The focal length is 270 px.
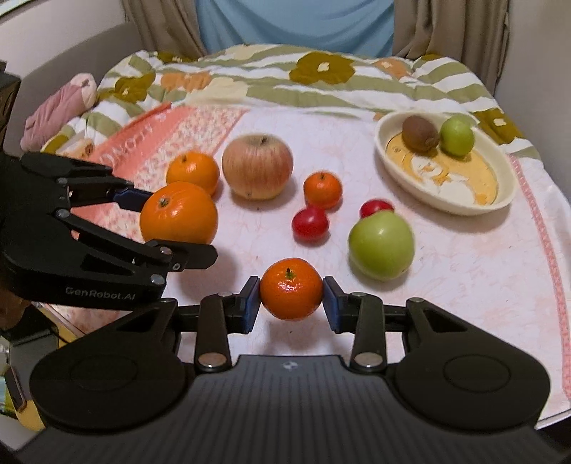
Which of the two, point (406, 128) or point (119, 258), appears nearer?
point (119, 258)

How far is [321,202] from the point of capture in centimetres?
25.7

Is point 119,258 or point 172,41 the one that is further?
point 172,41

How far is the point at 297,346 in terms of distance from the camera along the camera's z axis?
0.599ft

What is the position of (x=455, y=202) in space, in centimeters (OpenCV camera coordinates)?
(15.7, -1.7, 21.6)

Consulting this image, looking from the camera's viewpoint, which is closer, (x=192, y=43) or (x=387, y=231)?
(x=387, y=231)

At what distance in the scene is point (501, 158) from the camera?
10.61 inches

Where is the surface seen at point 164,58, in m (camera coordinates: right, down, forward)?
(-0.684, -0.887, 1.136)

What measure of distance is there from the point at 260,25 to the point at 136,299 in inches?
64.32

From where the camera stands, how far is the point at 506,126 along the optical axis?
63.0cm

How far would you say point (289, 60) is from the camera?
3.159 ft

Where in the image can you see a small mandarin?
(290,289)

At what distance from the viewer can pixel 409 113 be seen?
33.1 centimetres

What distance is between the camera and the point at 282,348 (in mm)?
182

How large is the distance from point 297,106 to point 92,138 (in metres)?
0.734

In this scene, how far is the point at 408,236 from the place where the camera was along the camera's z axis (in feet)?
0.622

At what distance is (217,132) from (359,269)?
29.2 cm

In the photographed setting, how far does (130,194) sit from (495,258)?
13.29 inches
